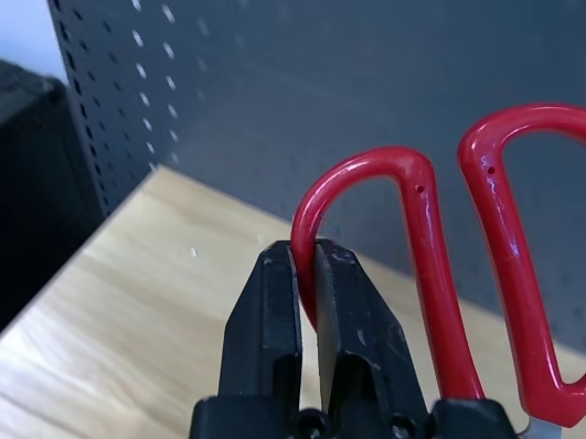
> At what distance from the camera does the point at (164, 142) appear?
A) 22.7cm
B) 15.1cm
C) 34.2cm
C)
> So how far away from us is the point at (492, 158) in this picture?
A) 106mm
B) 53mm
A)
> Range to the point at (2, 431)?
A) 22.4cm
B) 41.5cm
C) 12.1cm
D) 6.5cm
A)
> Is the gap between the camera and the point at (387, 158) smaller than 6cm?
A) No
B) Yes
A)
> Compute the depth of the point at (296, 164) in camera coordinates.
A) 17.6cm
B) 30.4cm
B)
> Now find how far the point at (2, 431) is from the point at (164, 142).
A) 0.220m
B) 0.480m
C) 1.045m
A)
